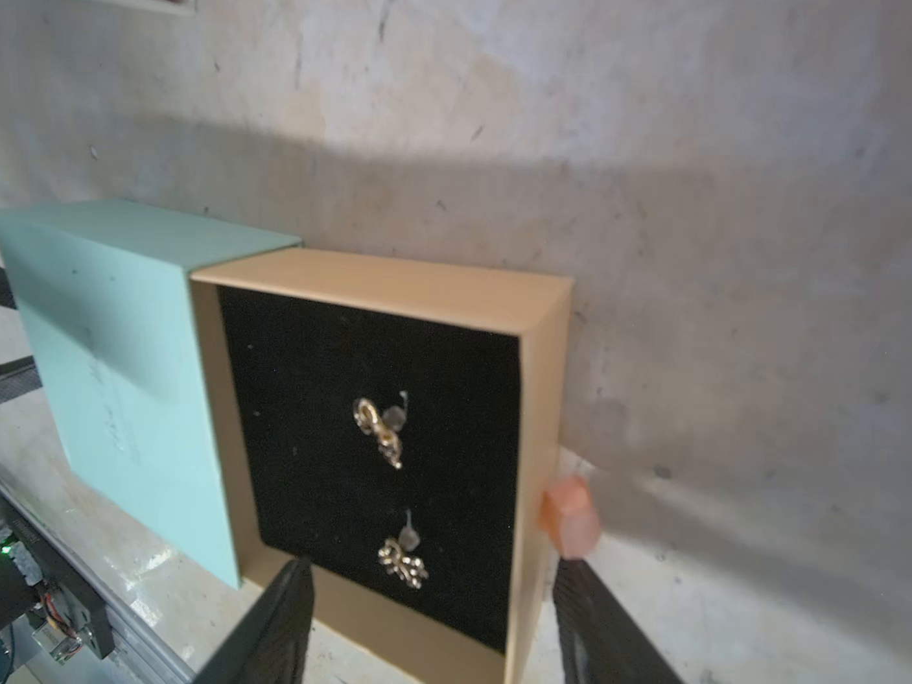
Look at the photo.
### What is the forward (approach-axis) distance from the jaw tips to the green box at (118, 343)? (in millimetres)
36

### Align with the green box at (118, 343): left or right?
left

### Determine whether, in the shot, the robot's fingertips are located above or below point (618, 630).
above

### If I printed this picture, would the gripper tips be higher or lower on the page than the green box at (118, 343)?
lower

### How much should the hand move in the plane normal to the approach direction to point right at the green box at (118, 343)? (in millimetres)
left by 84 and up by 32

